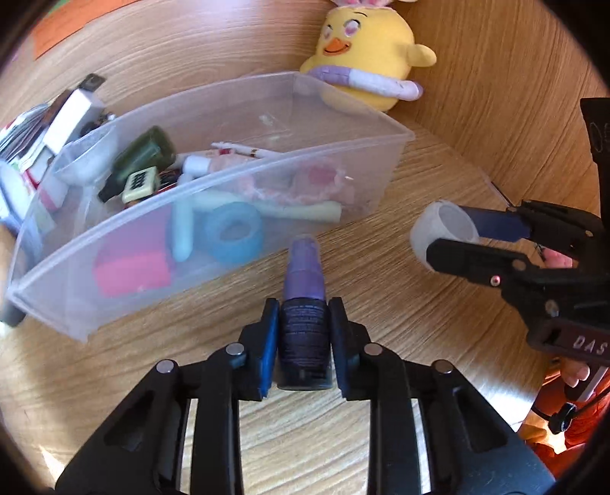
1. Provide the 3D position vector of the purple spray bottle in the camera's frame, axes x right, y down, z forward, in cm.
(0.0, 4.7, 9.4)
2. Where would the yellow chick plush be in the camera's coordinate system (x right, y down, z forward)? Give x, y, z in cm.
(7.3, -22.7, 19.6)
